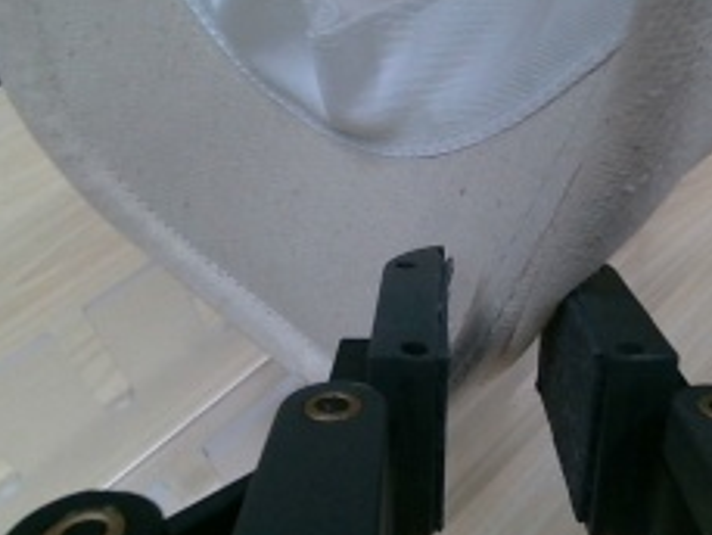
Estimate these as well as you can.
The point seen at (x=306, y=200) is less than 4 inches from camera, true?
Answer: nope
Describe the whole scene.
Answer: A beige fabric item with stitched edges and a shiny whitish section fills the upper part of the view. Two black gripper jaws reach in from the bottom, near the lower edge of the fabric. Beneath is a pale wood-grain surface with some faint, clear-looking shapes on the left.
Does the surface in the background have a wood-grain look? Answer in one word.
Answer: Yes
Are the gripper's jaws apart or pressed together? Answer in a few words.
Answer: Apart, with a gap between them
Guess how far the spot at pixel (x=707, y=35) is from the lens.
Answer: 2.9 inches
